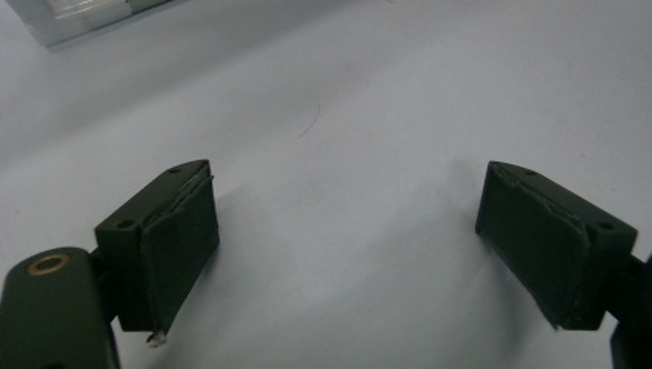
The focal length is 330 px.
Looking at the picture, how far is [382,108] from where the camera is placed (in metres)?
0.123

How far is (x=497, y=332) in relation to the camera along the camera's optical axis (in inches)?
3.59

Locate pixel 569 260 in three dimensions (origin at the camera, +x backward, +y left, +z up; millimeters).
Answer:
(-61, -45, -14)

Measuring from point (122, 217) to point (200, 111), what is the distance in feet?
0.224

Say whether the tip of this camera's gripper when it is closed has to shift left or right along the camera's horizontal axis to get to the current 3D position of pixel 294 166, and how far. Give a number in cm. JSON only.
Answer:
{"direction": "left", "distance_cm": 2.0}

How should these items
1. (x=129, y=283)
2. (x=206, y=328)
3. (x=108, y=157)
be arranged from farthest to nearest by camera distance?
(x=108, y=157), (x=206, y=328), (x=129, y=283)

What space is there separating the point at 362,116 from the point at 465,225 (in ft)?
0.168

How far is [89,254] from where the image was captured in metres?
0.060

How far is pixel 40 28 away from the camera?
0.409ft

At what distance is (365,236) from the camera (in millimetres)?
102

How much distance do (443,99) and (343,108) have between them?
0.125 ft

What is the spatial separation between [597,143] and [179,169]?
13.9cm

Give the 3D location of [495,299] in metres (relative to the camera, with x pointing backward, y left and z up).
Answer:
(-0.095, -0.049, -0.033)

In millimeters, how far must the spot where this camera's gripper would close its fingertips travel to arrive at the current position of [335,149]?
16

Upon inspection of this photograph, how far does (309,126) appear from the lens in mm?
119

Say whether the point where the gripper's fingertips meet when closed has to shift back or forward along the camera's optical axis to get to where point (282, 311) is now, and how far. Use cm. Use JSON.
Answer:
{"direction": "back", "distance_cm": 1.9}

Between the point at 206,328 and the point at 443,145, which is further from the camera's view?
the point at 443,145

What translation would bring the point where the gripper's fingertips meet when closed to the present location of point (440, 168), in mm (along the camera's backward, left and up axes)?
(-1, -29, 7)

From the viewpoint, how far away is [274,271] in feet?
0.318

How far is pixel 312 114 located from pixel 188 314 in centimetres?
7.6

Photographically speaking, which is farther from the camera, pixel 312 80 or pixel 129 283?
pixel 312 80

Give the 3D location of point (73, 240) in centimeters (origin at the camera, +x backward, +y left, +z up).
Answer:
(-9.9, 7.6, -1.7)

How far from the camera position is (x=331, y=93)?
0.125m

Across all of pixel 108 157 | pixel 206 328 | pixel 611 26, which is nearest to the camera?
pixel 206 328

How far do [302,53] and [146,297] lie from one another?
0.106 metres

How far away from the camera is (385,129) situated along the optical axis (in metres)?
0.119

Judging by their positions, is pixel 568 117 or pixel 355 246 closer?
pixel 355 246
